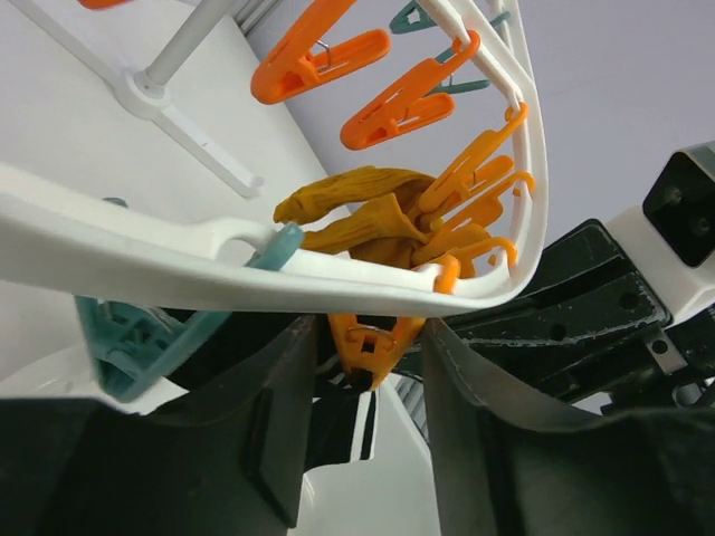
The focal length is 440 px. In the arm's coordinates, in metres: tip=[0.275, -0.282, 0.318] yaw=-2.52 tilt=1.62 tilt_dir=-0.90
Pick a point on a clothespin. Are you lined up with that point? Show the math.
Clothespin: at (369, 348)
Going straight down, the gripper lands at: (41, 500)
Gap right in the image ~ 0.012 m
Gap up in the image ~ -0.001 m
Image right, in the arm's axes = (cos(yaw), sin(yaw)) = (cos(-2.52), sin(-2.52)) = (-0.813, -0.582)
Image up, in the arm's axes = (-sin(yaw), cos(yaw)) = (0.582, -0.813)
Move = gap right * image right + gap up * image up = 0.012 * (-0.813, -0.582) + (-0.001) * (0.582, -0.813) = (-0.010, -0.006) m
Goal = tip + move = (0.275, -0.282) + (-0.010, -0.006) = (0.265, -0.288) m
Length of the move = sqrt((-0.010)**2 + (-0.006)**2) = 0.012 m
Lined up (within 0.02 m)? 0.012 < 0.02, so yes
